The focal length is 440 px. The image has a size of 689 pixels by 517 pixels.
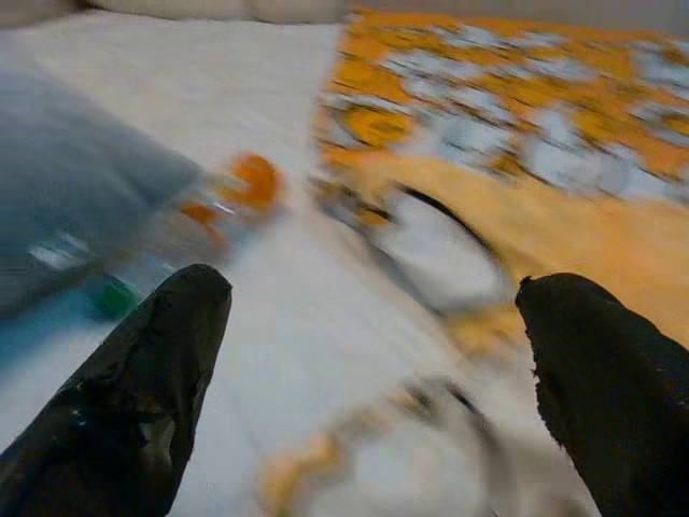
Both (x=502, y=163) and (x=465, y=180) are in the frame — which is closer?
(x=465, y=180)

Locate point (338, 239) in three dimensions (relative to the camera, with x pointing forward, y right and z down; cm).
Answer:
(38.7, -0.5, -1.4)

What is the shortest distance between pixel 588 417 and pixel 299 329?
0.246 meters

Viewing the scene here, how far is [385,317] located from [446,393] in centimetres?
7.3

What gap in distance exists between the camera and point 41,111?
0.261 meters

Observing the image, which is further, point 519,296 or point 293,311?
point 293,311

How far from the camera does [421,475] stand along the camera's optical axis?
0.735 feet

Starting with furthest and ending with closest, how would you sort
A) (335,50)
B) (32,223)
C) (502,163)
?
(335,50)
(502,163)
(32,223)

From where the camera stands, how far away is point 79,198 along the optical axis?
0.254 metres

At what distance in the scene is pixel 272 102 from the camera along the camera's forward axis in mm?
653

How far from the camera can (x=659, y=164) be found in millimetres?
478

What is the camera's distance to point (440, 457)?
9.03 inches

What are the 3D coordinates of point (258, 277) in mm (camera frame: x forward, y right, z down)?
(351, -68, 17)

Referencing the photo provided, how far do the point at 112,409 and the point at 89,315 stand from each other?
280 mm

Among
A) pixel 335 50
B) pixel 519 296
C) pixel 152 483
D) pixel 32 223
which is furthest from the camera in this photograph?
pixel 335 50

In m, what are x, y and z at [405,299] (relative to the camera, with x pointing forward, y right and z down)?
(0.326, 0.046, 0.033)

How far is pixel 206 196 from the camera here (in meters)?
0.311

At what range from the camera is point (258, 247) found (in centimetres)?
37.4

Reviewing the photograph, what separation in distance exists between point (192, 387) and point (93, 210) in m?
0.226

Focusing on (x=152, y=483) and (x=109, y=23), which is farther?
(x=109, y=23)

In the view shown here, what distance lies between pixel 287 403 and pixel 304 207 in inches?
8.29

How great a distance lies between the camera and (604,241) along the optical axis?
0.972 feet

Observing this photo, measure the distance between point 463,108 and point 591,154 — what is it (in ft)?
0.607
